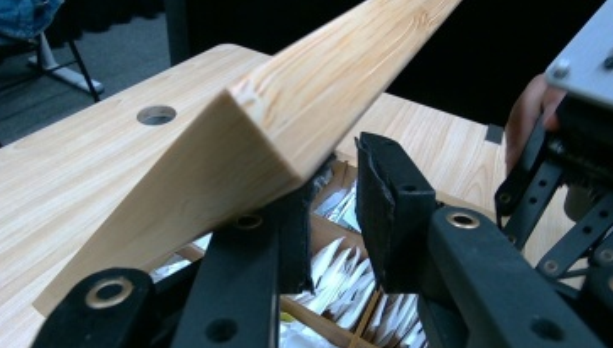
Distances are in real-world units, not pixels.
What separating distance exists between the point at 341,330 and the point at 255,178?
16.8 centimetres

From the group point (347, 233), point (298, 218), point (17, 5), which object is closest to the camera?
point (298, 218)

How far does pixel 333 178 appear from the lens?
309 mm

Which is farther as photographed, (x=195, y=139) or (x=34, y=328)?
(x=34, y=328)

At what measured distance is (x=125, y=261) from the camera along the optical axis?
0.101m

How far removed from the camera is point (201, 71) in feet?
1.901

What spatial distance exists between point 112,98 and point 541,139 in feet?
1.668

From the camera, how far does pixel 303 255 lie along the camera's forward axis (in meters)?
0.086

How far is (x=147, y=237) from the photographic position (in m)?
0.090

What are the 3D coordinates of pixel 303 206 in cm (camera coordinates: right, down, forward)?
(-0.1, 0.8, 8.5)

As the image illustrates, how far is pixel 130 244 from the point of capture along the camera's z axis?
9.5 centimetres

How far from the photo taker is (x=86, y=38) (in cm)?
218.7

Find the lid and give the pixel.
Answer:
[287,130]

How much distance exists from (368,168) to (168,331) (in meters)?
0.060

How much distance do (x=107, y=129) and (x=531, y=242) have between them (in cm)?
49.2

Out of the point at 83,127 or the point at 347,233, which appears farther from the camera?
the point at 83,127

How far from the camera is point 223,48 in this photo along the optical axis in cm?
65.4

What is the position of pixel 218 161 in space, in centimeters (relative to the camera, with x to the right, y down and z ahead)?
(-1.6, -0.2, 6.6)
